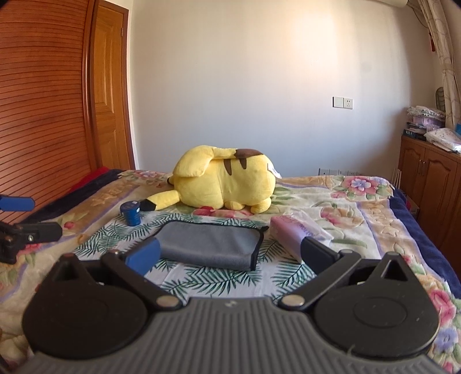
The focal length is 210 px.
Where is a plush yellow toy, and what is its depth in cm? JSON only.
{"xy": [213, 177], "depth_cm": 73.4}
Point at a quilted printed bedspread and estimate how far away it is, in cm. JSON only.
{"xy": [351, 206], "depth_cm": 70.7}
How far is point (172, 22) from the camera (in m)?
1.396
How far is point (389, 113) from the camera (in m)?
1.272
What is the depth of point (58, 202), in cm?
65.6
